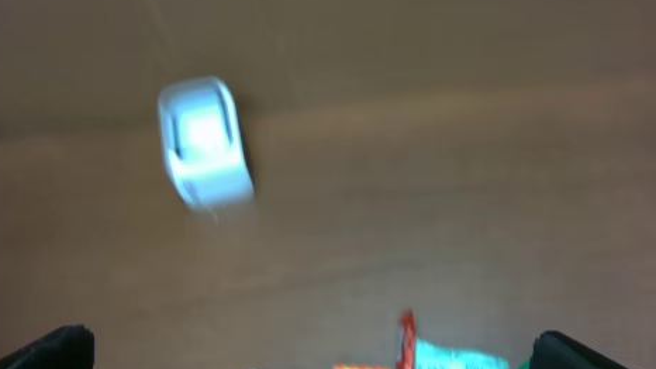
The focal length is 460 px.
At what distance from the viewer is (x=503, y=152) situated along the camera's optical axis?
1.761 ft

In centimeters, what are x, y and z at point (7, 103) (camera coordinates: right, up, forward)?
(-48.0, 12.1, 66.5)

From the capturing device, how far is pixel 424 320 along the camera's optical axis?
437 millimetres

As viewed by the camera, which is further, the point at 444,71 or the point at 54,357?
the point at 444,71

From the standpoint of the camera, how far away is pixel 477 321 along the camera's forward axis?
16.87 inches

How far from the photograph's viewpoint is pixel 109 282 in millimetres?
515

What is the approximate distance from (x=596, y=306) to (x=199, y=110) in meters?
0.461

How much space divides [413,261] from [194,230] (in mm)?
256

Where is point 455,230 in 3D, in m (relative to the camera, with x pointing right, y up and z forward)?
(0.135, -0.048, 0.488)

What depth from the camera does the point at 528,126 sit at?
1.821 feet

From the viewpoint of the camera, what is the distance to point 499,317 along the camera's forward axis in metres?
0.427

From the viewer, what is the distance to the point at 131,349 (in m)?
0.462

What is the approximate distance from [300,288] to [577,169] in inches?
12.97

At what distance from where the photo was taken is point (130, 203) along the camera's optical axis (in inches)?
22.83

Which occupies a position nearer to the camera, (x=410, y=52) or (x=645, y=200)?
(x=645, y=200)

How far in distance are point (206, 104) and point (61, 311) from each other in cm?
28.7

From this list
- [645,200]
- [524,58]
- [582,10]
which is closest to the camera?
[645,200]

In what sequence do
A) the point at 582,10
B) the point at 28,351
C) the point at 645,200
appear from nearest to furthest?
the point at 28,351 → the point at 645,200 → the point at 582,10

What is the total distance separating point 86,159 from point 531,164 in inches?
23.18

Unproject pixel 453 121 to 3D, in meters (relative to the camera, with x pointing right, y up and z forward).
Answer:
(0.157, 0.078, 0.577)

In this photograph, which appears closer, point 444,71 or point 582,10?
point 582,10

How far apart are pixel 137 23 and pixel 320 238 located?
0.345m

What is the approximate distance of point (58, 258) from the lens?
0.547 meters
